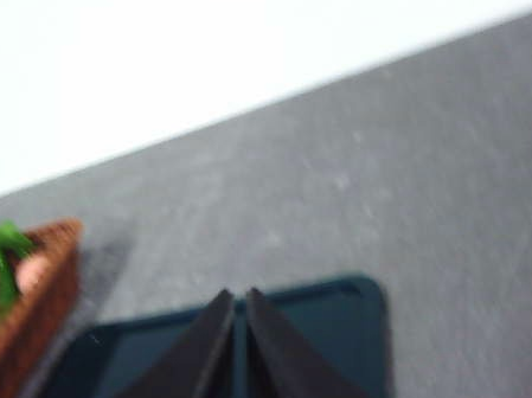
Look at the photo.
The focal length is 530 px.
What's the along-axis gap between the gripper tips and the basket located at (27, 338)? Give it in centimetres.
Around 25.8 centimetres.
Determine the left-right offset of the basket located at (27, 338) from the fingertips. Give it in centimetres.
17.2 centimetres to the left.
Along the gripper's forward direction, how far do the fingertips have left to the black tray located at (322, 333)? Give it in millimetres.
Around 185 millimetres.
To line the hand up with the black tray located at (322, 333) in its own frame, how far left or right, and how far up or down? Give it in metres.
0.056 metres to the right, then 0.151 metres down.
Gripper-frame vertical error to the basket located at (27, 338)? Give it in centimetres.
21.1 centimetres down.
